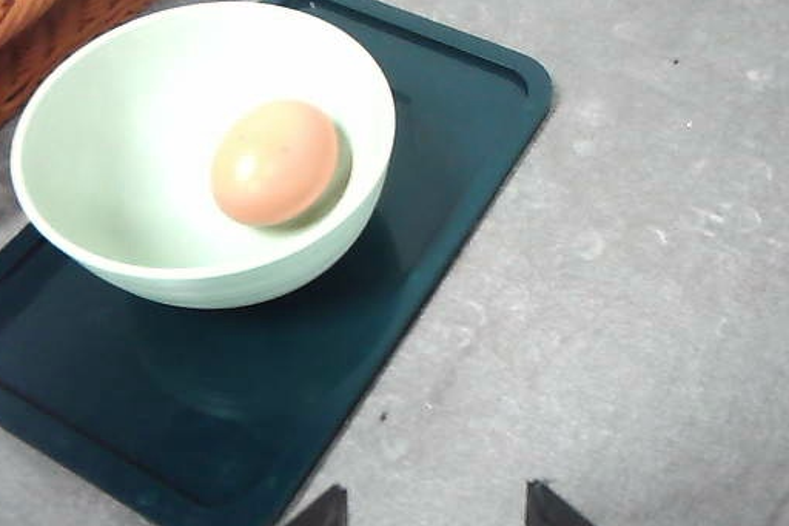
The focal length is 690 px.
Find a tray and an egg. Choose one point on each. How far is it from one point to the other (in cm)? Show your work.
Tray: at (390, 278), depth ≈ 28.6 cm
Egg: at (275, 162), depth ≈ 26.4 cm
Gap across the image ≈ 5.9 cm
Depth gap = 28.6 − 26.4 = 2.2 cm
Distance = √(gap across the image² + depth gap²) = √(5.9² + 2.2²) = 6.3 cm
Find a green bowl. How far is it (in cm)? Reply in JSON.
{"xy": [159, 202], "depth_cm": 28.5}
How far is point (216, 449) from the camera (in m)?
0.250
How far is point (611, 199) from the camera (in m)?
0.311
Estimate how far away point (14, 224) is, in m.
0.300
